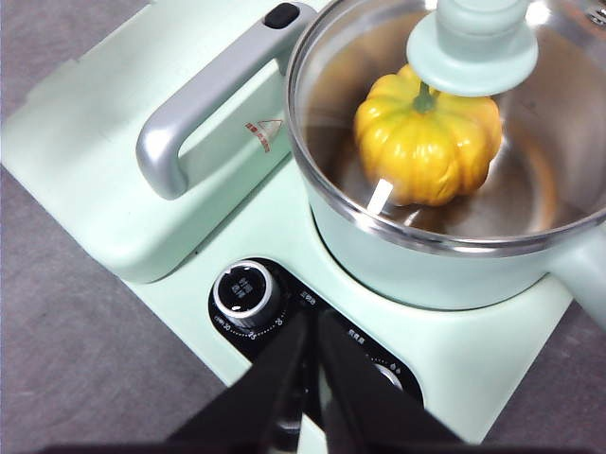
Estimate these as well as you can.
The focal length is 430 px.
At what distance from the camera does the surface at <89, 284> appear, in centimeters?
33.4 centimeters
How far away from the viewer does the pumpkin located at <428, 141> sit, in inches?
8.8 inches
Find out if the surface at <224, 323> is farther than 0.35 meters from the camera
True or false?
false
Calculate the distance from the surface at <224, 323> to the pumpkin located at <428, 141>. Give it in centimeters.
15.0 centimeters
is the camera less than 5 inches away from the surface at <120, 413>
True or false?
false
